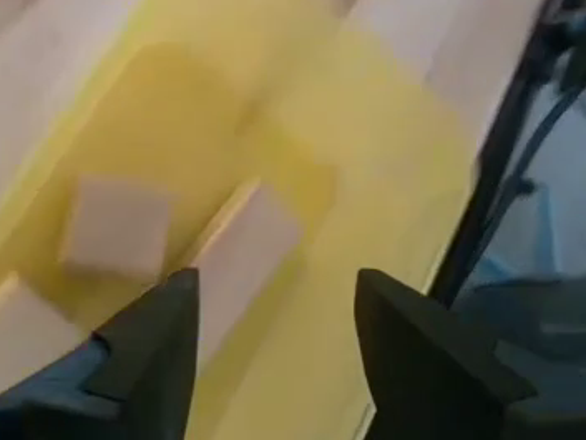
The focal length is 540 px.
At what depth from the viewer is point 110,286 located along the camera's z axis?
19.3 cm

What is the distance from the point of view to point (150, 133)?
0.20 m

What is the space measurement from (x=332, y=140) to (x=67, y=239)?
0.429ft

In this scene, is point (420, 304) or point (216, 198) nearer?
point (420, 304)

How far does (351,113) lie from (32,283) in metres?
0.15

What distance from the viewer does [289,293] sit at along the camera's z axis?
234 millimetres

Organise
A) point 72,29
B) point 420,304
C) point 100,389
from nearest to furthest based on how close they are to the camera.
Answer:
point 100,389 < point 420,304 < point 72,29

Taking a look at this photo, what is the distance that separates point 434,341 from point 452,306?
0.728 ft

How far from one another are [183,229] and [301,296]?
62mm

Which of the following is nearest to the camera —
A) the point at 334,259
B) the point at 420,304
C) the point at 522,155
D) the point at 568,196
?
the point at 420,304

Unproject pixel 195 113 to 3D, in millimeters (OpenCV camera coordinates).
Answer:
(-40, -43, 212)

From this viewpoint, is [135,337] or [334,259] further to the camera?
[334,259]

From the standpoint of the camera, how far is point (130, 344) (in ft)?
0.23

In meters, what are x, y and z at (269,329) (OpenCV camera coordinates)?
(-0.010, 0.046, 0.228)

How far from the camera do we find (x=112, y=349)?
6.9cm

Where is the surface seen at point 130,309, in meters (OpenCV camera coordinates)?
(-0.026, 0.014, 0.083)

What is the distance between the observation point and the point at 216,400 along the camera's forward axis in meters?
0.21

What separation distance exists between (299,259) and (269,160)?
1.78 inches

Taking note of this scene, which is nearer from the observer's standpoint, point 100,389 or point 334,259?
point 100,389

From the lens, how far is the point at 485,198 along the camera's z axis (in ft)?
0.98

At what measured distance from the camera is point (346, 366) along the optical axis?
249 millimetres

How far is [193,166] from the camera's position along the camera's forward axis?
21.1cm

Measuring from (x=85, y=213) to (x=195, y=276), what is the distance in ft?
0.25
